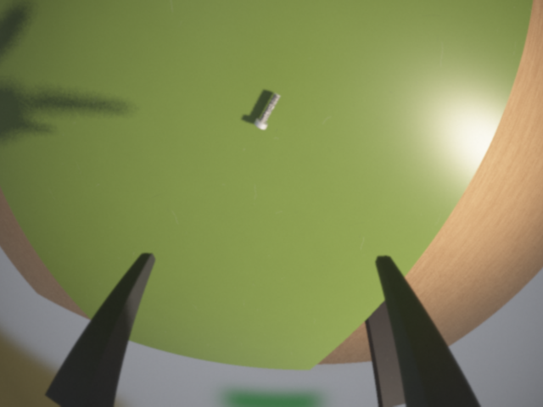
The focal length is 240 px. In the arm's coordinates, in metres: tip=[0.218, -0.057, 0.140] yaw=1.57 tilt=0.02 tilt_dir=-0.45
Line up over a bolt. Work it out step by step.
Bolt: pixel (266, 113)
Where the gripper would land: (273, 145)
Error right in the picture ≈ -0.004 m
Error up in the picture ≈ 0.028 m
Picture right, in the arm's axes = (cos(yaw), sin(yaw)) = (cos(1.57), sin(1.57)) = (0.001, 1.000)
Picture up, in the arm's axes = (-sin(yaw), cos(yaw)) = (-1.000, 0.001)
Move = error right × picture right + error up × picture up = -0.004 × (0.001, 1.000) + 0.028 × (-1.000, 0.001) = (-0.028, -0.004) m
New position = tip + move = (0.218, -0.057) + (-0.028, -0.004) = (0.190, -0.061) m
Distance to move = √((-0.028)² + (-0.004)²) = 0.028 m
Already lined up (within 0.02 m)? 0.028 ≥ 0.02, so no
